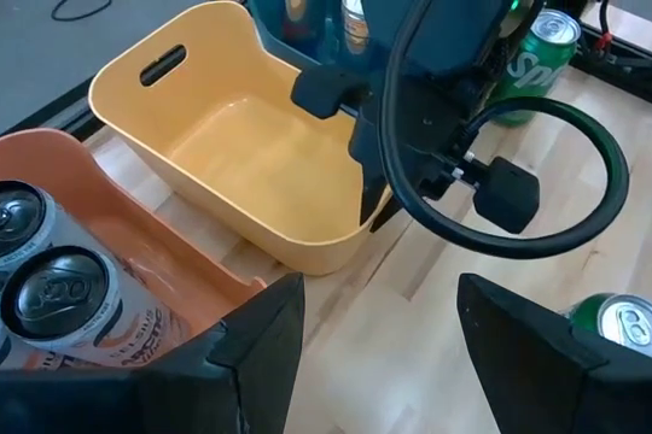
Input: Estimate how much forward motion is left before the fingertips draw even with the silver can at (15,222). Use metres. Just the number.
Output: 0.12
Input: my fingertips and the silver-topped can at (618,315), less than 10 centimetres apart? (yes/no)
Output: No.
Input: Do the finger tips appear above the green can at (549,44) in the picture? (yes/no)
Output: No.
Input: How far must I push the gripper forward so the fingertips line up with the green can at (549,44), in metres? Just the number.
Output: 0.33
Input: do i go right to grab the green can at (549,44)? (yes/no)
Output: Yes.
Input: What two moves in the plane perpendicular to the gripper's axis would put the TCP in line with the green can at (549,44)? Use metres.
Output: right by 0.19 / up by 0.09
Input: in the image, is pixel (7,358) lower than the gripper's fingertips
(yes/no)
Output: Yes.
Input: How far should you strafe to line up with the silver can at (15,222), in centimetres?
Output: left by 21
